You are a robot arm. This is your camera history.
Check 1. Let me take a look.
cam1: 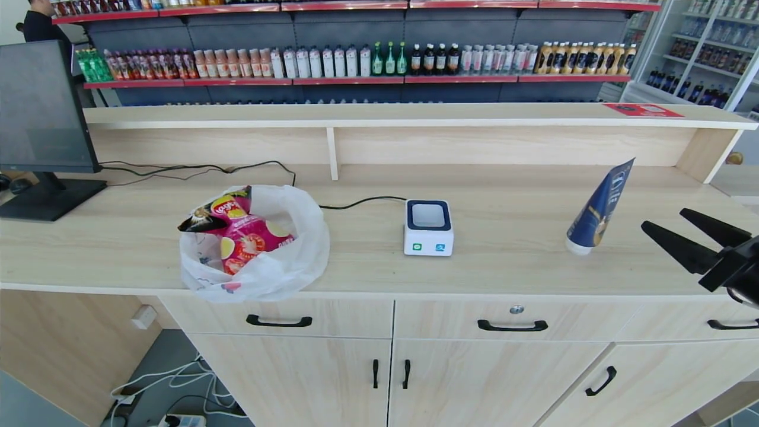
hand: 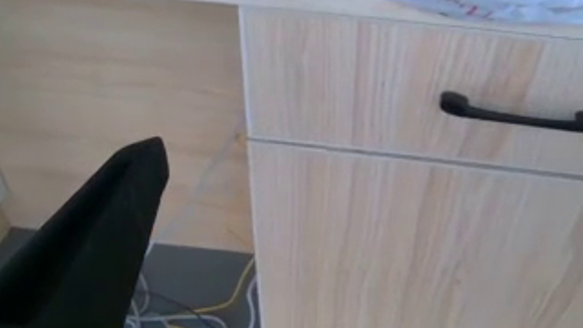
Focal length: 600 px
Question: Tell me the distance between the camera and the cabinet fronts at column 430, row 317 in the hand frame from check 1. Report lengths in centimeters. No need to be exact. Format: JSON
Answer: {"answer_cm": 69}

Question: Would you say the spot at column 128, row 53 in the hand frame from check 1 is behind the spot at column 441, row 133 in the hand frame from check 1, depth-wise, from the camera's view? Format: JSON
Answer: {"answer": true}

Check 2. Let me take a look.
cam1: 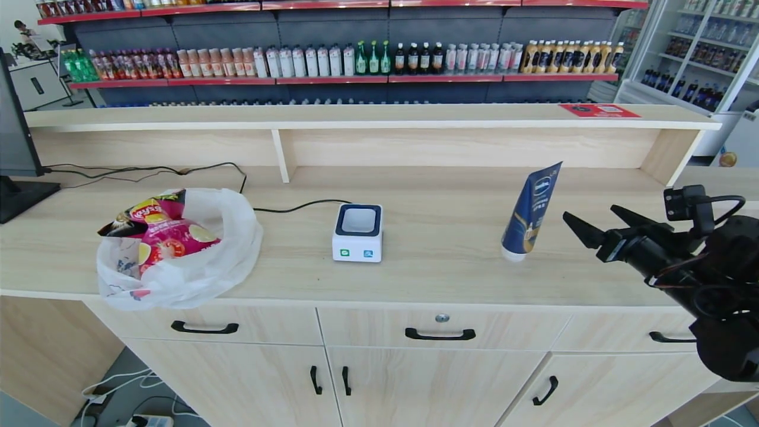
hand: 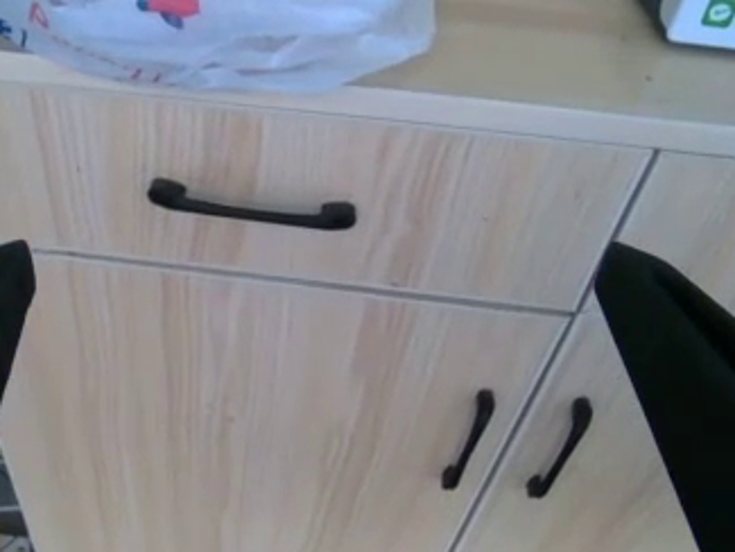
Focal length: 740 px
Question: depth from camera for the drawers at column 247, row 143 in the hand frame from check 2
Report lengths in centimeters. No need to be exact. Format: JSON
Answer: {"answer_cm": 44}

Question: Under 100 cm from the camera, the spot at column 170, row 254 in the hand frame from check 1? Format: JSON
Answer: {"answer": false}

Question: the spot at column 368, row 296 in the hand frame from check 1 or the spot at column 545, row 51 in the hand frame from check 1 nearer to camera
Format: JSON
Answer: {"answer": "spot at column 545, row 51 in the hand frame from check 1"}

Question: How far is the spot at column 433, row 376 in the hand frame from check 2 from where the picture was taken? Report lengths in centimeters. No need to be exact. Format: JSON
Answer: {"answer_cm": 58}

